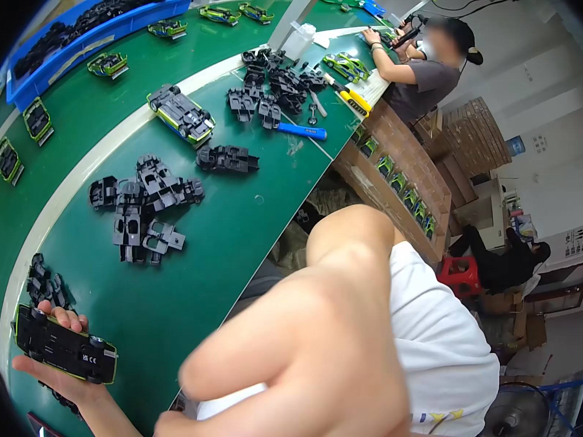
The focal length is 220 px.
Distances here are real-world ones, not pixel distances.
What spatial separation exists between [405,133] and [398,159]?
0.215 meters

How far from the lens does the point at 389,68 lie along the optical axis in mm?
674

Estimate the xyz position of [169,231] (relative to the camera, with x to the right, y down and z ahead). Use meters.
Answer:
(-0.163, 0.016, 0.268)

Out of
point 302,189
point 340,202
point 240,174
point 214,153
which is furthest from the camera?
point 340,202

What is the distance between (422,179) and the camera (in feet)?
2.797

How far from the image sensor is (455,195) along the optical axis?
201.0 centimetres

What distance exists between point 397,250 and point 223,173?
0.275 metres

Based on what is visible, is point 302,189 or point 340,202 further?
point 340,202

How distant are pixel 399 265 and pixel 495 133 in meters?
2.225

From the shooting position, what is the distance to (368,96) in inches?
23.73

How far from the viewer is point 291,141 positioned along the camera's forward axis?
41.8cm

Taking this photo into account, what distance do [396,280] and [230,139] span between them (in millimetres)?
338

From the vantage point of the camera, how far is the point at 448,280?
1633 mm

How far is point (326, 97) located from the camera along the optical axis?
0.506 m

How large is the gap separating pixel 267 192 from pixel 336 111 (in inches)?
11.86

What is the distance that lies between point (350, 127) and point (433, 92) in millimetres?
610

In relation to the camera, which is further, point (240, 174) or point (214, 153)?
point (240, 174)

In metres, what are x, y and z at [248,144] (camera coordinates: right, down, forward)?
(-0.076, -0.130, 0.373)

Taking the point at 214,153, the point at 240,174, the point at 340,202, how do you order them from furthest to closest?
the point at 340,202
the point at 240,174
the point at 214,153

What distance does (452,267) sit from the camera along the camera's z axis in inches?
73.45

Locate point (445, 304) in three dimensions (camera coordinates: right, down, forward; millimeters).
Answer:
(153, 85, 172)

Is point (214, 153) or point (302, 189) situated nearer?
point (214, 153)

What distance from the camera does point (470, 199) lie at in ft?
6.235
